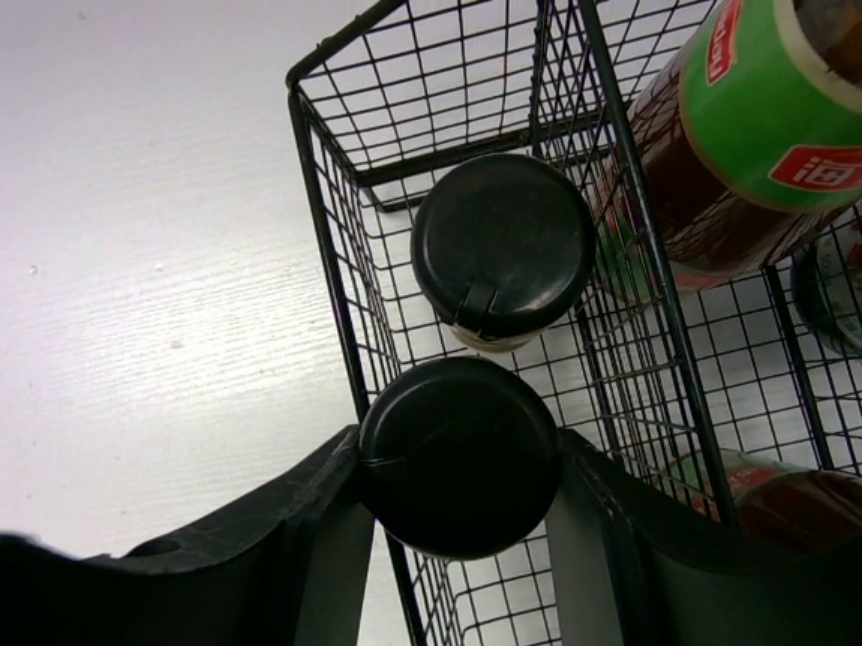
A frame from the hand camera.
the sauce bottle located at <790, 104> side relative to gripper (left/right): right
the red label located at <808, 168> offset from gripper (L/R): 55 millimetres right
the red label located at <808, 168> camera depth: 91 millimetres
